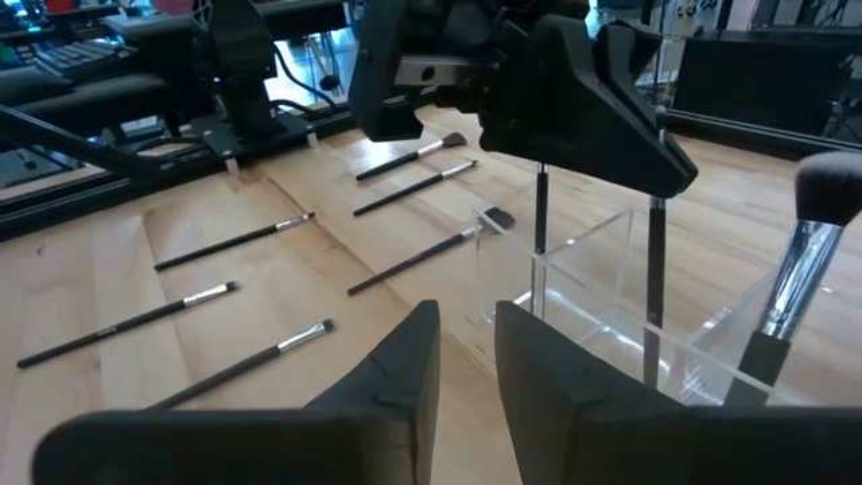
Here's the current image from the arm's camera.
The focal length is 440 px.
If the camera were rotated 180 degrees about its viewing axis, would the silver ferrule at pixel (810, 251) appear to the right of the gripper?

no

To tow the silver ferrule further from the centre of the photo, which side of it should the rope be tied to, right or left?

right

